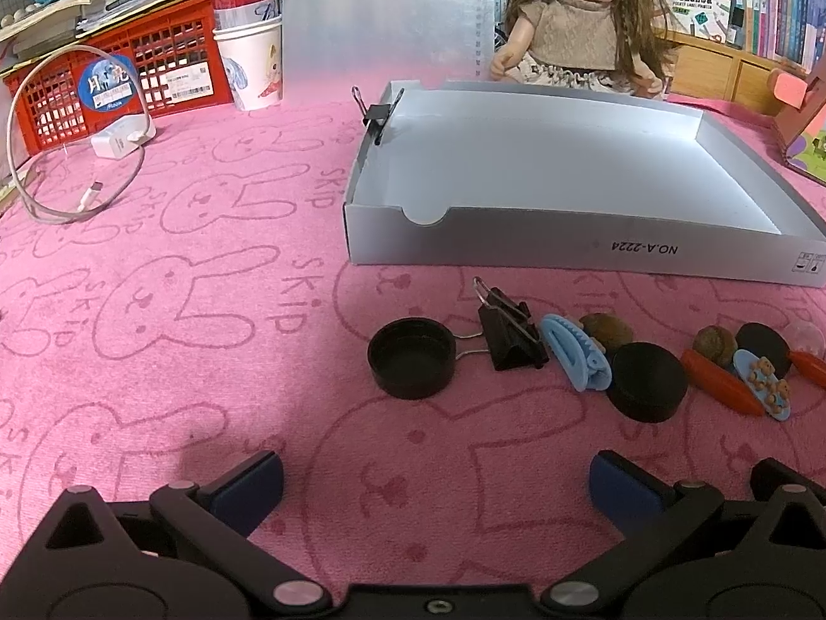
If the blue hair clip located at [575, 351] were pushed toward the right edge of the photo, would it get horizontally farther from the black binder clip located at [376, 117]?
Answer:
Yes
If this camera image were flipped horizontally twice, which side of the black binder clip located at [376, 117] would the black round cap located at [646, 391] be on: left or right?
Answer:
Right
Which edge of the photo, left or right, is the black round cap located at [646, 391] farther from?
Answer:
Left
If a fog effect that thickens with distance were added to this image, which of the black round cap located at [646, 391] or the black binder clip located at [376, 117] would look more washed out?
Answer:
The black binder clip
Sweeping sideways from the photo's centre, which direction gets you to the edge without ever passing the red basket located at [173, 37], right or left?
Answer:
Right
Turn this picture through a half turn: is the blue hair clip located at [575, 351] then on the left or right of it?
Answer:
Left
